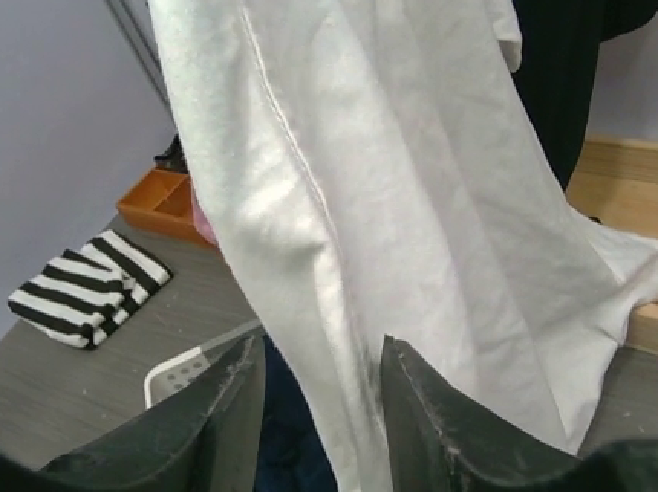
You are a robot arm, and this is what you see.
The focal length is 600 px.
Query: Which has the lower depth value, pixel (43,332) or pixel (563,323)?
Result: Pixel (563,323).
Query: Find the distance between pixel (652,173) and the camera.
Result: 677 millimetres.
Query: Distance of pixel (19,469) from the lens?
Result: 40 millimetres.
